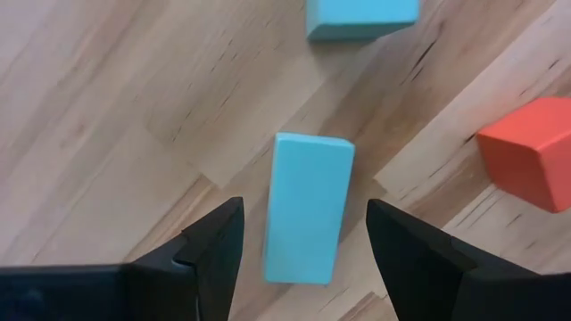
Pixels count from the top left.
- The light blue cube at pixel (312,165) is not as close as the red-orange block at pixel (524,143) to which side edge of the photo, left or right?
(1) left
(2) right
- 2
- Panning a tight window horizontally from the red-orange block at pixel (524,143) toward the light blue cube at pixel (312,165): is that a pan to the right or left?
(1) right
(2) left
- 2
